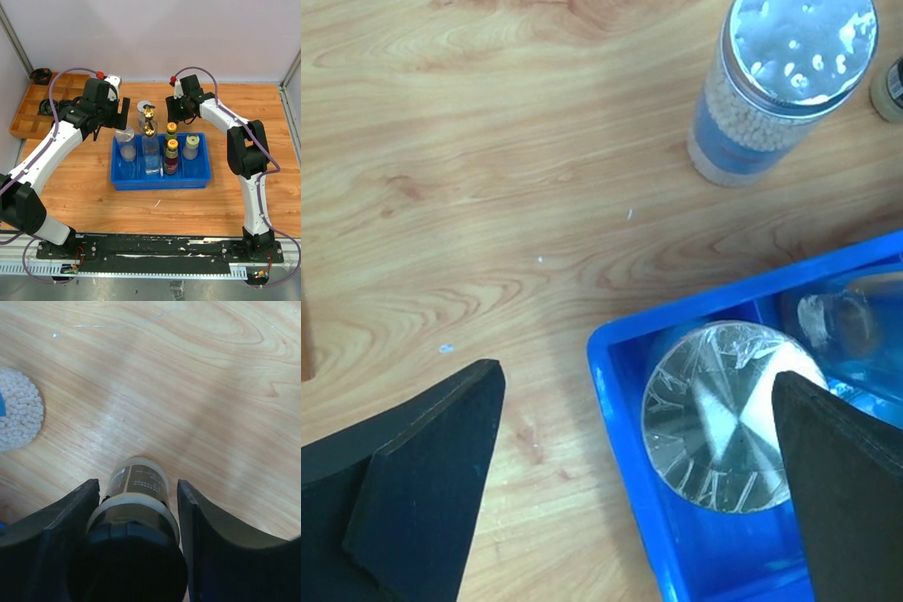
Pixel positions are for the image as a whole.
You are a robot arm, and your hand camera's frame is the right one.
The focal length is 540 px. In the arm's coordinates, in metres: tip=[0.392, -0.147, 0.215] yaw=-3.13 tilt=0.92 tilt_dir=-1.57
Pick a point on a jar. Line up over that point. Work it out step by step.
Jar: at (721, 421)
Where the gripper would land: (636, 352)
Offset right in the image ≈ 0.030 m
Offset up in the image ≈ -0.019 m
Image right, in the arm's axes = (cos(yaw), sin(yaw)) = (cos(-3.13), sin(-3.13)) = (-1.000, -0.012)
Image up, in the arm's axes = (-sin(yaw), cos(yaw)) = (0.012, -1.000)
Move = offset right × image right + offset up × image up = 0.030 × (-1.000, -0.012) + (-0.019) × (0.012, -1.000) = (-0.030, 0.019) m
New position = tip + move = (0.392, -0.147) + (-0.030, 0.019) = (0.362, -0.128) m
Distance to move = √((-0.030)² + 0.019²) = 0.036 m
Lined up to begin with (within 0.02 m)? 0.036 ≥ 0.02, so no
